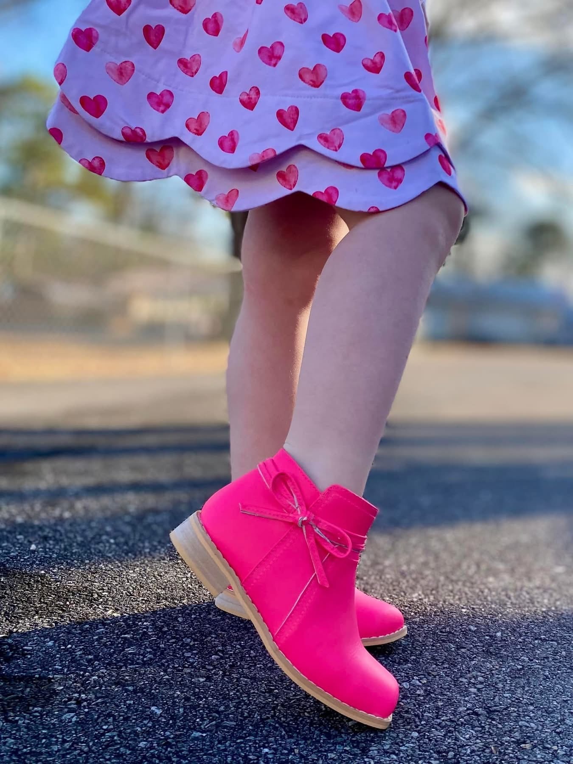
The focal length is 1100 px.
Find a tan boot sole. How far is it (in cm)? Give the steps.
Position in the image: (226, 577)
Edge pixels: (175, 528), (379, 728)
Apparent span = sqrt((379 - 175)**2 + (728 - 528)**2) = 286 px
Real span ~ 18.2 cm
Depth = focal length * real span / apparent span = 1100 * 18.2 / 286 = 70.0 cm
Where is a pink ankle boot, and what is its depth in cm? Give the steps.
Position in the image: (295, 579)
Edge pixels: (240, 478), (382, 728)
Apparent span = sqrt((382 - 240)**2 + (728 - 478)**2) = 288 px
Real span ~ 17.8 cm
Depth = focal length * real span / apparent span = 1100 * 17.8 / 288 = 68.0 cm
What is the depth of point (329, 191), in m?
0.688
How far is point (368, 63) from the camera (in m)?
0.692
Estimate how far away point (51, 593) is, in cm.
82.0
